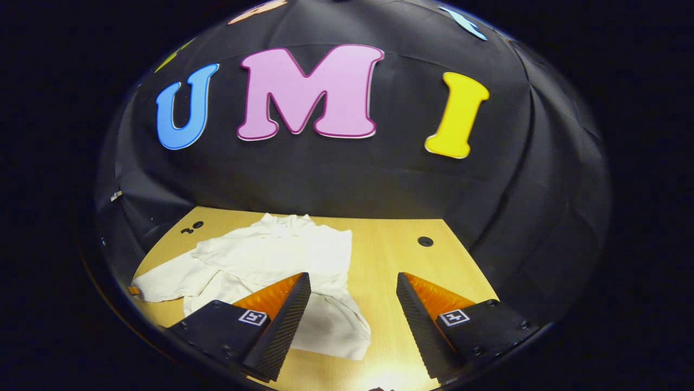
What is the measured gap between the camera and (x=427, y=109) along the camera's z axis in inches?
14.85

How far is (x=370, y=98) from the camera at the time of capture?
1.174ft

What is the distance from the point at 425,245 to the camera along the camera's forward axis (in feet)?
1.638

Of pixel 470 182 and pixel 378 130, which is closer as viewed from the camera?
pixel 378 130

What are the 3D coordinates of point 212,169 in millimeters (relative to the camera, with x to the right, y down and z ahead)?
(-450, -116, 436)

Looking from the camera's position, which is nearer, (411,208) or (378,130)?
(378,130)

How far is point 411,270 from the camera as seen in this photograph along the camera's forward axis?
0.408 m

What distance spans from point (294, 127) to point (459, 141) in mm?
481

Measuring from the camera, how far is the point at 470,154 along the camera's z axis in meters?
0.455

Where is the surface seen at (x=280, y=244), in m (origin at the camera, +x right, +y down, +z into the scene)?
(-0.195, 0.144, 0.456)

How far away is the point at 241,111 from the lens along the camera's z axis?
32.8 cm

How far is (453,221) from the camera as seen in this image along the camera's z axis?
2.052ft

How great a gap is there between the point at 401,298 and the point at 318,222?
0.491 metres

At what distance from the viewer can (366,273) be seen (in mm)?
399

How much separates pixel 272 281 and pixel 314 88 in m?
0.519

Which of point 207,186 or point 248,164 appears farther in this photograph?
point 207,186

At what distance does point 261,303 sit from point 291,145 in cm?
42.0

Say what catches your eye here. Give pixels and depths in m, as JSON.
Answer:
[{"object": "garment", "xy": [282, 255], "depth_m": 0.420}]
